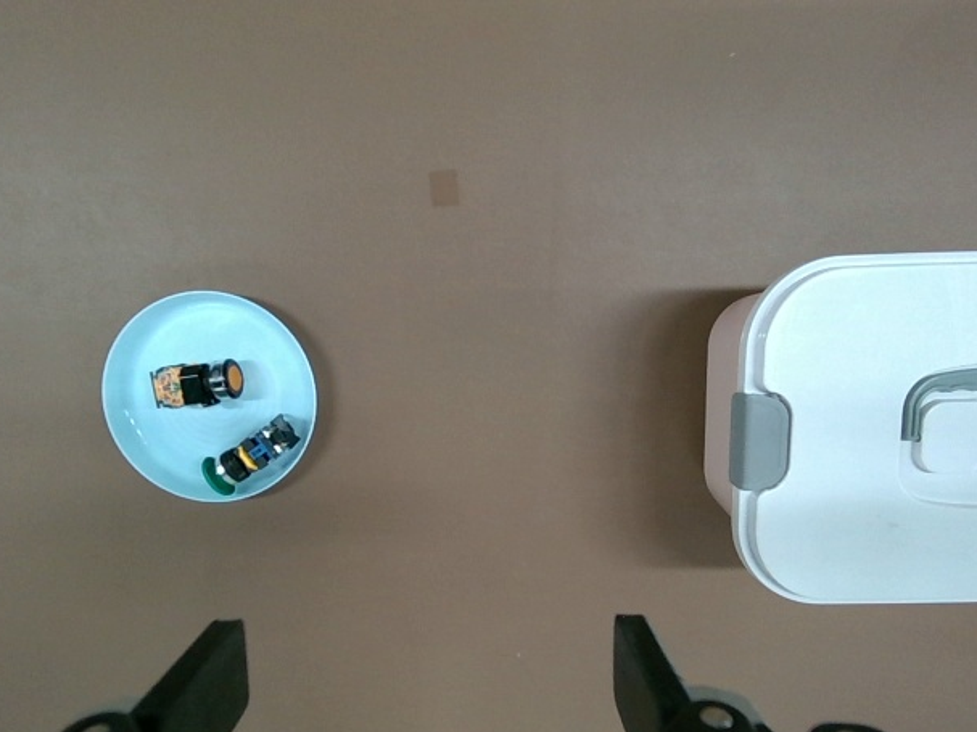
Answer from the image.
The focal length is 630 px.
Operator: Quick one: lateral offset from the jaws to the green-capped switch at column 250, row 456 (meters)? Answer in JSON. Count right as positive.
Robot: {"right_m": -0.178}
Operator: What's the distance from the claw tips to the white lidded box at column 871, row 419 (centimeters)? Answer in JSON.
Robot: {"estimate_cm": 36.8}
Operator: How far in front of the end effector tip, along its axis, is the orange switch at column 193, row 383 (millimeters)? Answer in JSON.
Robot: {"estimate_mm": 360}
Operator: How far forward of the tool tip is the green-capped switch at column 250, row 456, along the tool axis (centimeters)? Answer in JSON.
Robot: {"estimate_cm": 35.9}
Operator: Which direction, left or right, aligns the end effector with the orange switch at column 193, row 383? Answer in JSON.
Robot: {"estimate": "left"}
